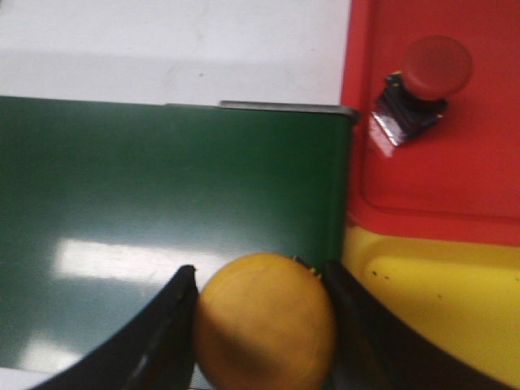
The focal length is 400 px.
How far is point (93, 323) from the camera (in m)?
0.207
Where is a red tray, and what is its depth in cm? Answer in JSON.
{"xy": [448, 184], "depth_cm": 27.6}
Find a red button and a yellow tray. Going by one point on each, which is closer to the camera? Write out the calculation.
Red button: at (437, 64), depth: about 21.8 cm
Yellow tray: at (453, 290), depth: about 25.8 cm
Comparison: 21.8 < 25.8
Closer to the camera: red button
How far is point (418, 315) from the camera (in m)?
0.256
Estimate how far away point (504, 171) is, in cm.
27.6
